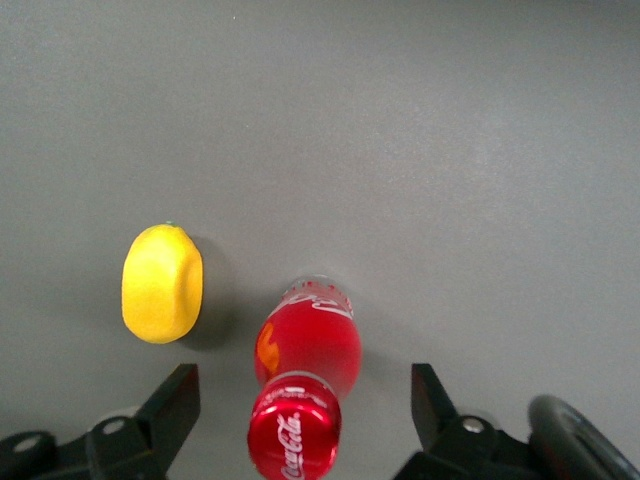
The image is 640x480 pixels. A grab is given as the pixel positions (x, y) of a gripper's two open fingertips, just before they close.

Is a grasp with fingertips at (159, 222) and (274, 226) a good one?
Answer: No

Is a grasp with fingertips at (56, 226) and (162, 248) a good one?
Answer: No

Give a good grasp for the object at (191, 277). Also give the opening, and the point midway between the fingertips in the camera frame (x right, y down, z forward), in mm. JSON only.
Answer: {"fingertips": [[114, 277], [228, 285]], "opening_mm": 79, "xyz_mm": [-106, 28, 265]}

